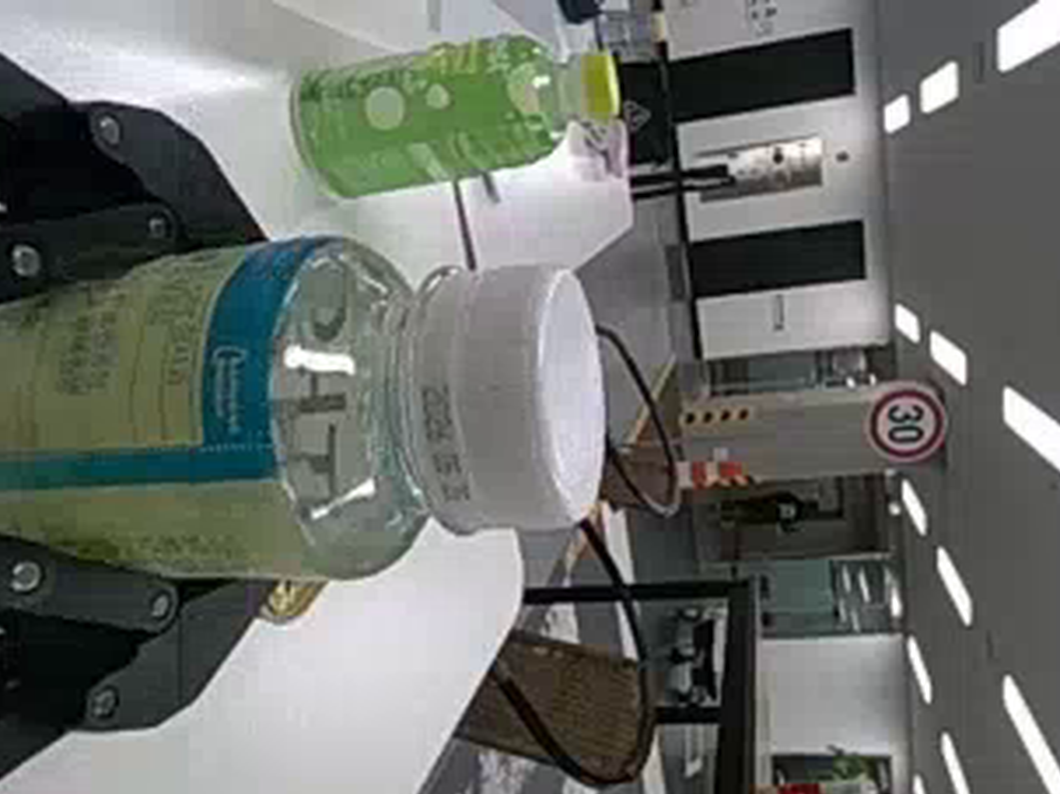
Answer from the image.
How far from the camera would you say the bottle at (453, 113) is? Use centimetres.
34.7 cm

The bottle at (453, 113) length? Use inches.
6.0 in

